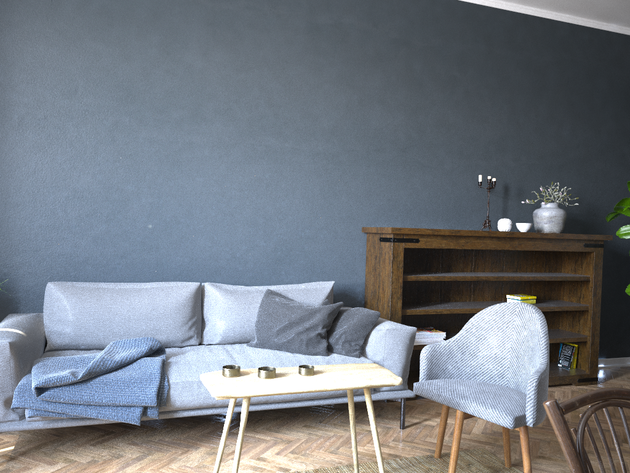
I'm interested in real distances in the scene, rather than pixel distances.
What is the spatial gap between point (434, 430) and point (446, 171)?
1992 mm

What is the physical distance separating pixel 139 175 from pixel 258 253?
93 cm

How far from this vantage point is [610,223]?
4.82m

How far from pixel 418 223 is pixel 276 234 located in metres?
1.13

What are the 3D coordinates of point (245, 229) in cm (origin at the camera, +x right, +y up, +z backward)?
(-47, 11, -371)

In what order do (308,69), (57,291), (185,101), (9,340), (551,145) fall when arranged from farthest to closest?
(551,145), (308,69), (185,101), (57,291), (9,340)

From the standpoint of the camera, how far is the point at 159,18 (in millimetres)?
3475

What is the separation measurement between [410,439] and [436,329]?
52.4 inches

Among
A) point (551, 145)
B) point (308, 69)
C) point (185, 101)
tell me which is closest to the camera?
point (185, 101)

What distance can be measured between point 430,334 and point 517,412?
4.99 ft

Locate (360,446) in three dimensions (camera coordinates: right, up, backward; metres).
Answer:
(0.24, -1.06, -2.89)

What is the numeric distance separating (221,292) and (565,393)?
263cm

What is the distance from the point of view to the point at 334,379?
2.16 metres

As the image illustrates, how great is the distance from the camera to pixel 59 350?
3045 mm

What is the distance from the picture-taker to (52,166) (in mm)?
3296

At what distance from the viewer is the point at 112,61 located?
3.39m

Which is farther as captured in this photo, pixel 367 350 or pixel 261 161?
pixel 261 161

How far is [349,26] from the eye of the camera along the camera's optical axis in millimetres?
3916

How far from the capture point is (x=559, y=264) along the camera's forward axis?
4585mm

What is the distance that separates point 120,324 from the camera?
3.07 meters

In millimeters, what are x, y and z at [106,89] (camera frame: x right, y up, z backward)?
(-1292, 964, -3384)

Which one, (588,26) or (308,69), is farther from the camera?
(588,26)

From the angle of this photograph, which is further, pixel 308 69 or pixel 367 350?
pixel 308 69
